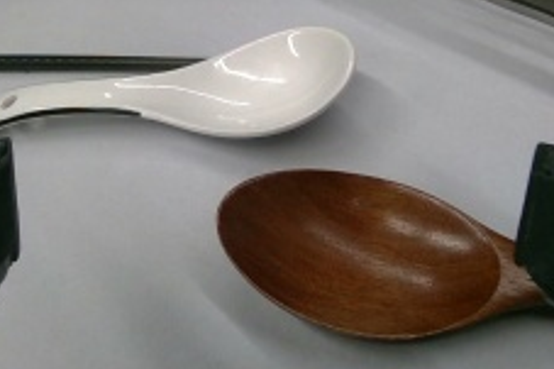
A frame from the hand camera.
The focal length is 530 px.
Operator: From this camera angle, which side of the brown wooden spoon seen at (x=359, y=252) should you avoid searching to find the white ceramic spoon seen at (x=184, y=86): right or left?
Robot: Right.
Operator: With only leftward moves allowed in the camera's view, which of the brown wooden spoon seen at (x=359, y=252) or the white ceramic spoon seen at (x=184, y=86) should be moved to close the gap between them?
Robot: The brown wooden spoon.
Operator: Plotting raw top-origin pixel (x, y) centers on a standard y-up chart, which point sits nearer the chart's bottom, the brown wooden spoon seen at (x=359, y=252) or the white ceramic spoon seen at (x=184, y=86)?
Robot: The white ceramic spoon.
